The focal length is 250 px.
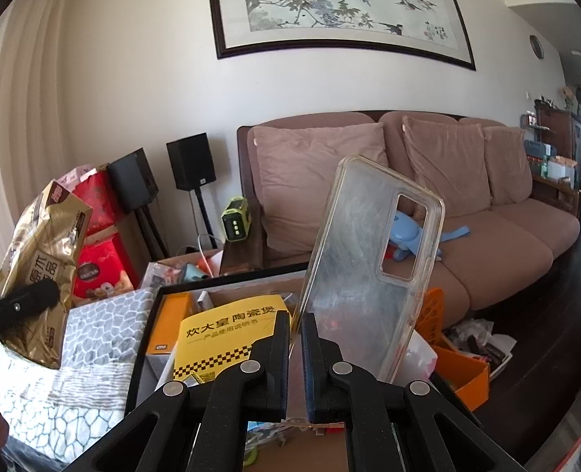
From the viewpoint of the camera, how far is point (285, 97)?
108.3 centimetres

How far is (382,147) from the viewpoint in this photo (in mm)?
973

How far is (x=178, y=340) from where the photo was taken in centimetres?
22.7

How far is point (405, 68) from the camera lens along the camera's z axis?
1.091 metres

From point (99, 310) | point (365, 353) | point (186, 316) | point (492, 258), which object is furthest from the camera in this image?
point (492, 258)

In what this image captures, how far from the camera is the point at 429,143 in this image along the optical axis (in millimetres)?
990

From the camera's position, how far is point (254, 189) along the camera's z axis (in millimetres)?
1130

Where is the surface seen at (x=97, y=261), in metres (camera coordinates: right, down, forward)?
(-0.692, 0.076, 0.702)

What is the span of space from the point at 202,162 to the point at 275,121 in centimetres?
35.3

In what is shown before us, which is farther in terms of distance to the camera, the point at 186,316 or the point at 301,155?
the point at 301,155

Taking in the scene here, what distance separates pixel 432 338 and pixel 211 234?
99.9 centimetres

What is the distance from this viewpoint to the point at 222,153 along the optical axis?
1.132 m

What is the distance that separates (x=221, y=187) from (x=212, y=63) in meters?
0.640

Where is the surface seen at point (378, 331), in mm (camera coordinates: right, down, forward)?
(45, 48, 116)

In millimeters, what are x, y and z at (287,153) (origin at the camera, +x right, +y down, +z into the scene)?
(-10, -314, 917)

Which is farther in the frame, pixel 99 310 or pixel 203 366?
pixel 99 310

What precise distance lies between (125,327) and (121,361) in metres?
0.089

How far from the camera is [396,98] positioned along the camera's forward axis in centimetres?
115.0

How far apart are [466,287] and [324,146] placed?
72.0 cm

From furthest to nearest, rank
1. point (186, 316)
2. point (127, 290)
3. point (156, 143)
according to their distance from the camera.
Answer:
1. point (156, 143)
2. point (127, 290)
3. point (186, 316)

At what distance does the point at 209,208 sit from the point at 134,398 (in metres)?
1.117

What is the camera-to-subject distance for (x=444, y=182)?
988 mm

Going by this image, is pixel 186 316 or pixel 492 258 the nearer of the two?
pixel 186 316
